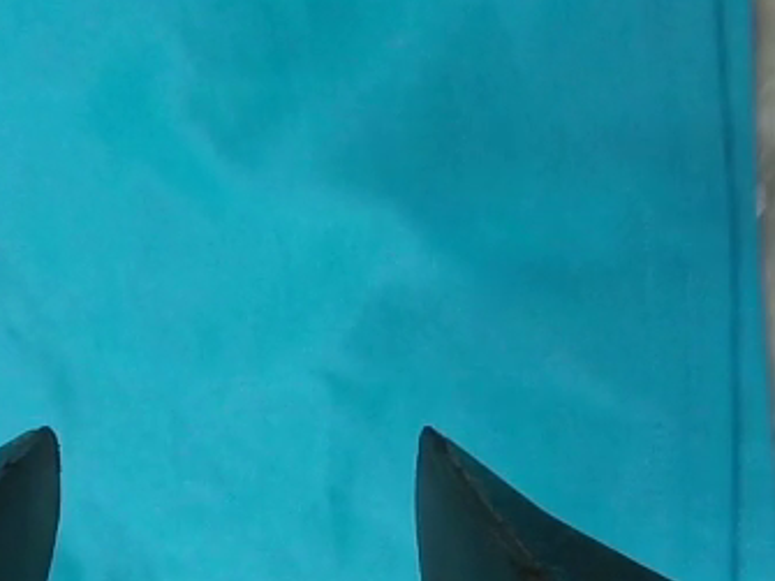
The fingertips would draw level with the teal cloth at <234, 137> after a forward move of 9.9 cm.
